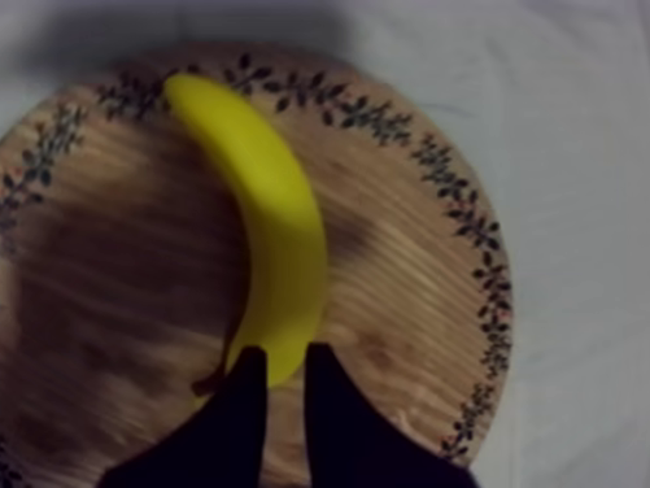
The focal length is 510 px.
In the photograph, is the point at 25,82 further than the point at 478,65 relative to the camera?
No

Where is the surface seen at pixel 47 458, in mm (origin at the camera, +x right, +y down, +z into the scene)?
(-128, 100, 194)

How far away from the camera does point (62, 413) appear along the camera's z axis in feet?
0.65

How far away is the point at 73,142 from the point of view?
0.613ft

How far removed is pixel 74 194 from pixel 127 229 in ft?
0.09

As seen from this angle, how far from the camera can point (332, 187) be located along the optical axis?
0.23 meters

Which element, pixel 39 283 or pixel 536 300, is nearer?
pixel 39 283

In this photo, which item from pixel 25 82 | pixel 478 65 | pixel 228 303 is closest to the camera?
pixel 25 82

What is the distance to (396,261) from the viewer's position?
0.818ft

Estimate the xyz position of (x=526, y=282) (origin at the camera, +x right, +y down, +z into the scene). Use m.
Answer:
(0.122, 0.023, 0.289)

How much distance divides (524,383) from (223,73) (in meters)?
0.26

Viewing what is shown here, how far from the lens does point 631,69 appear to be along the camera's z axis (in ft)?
1.02

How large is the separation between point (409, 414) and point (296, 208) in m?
0.14

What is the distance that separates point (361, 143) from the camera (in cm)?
23.2

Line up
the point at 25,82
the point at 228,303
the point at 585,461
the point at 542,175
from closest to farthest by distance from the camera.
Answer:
the point at 25,82
the point at 228,303
the point at 542,175
the point at 585,461

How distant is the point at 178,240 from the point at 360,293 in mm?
90

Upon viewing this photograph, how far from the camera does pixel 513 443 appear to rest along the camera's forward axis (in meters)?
0.31

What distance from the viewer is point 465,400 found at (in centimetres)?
27.1

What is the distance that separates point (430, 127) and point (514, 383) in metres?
0.17

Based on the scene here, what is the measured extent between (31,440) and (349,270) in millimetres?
173

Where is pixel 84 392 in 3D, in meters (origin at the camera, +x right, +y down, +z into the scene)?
(-0.107, 0.067, 0.202)

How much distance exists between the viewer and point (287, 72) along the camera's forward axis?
0.706 feet

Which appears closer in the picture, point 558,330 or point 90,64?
point 90,64
